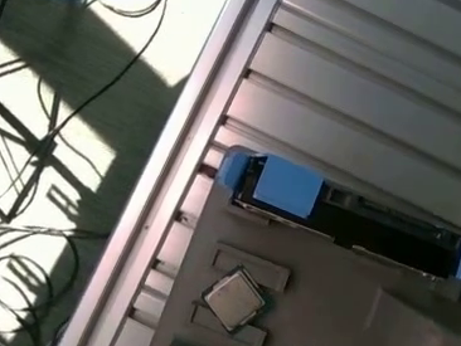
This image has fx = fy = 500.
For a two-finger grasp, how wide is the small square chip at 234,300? 1.4in
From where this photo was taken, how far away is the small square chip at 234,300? 13.8in
